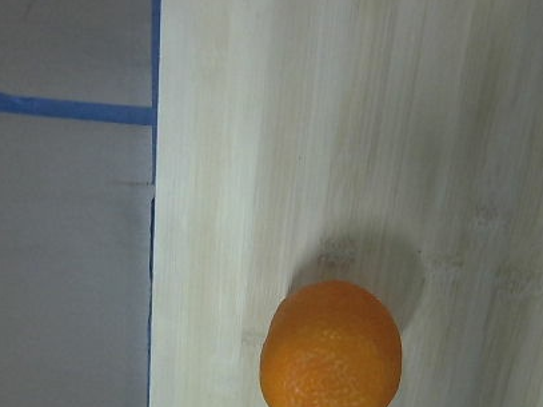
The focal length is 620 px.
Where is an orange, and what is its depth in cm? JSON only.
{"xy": [331, 354], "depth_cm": 26.1}
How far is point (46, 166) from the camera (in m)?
0.320
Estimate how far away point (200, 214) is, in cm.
31.1
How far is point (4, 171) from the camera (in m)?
0.323
